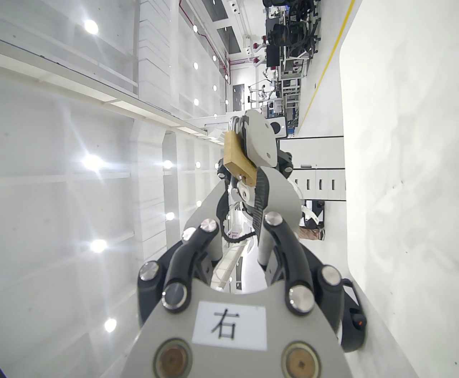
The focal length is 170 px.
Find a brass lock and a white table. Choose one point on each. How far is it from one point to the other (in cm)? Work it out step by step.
Brass lock: pixel (236, 159), depth ≈ 17.3 cm
White table: pixel (402, 161), depth ≈ 27.6 cm
Offset in the image plane ≈ 28.1 cm
Depth offset = 27.6 - 17.3 = 10.3 cm
Straight-line distance = √(offset in the image plane² + depth offset²) = √(28.1² + 10.3²) = 29.9 cm
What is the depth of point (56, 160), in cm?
270.3
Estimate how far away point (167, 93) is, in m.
4.54
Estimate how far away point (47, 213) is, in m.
2.60
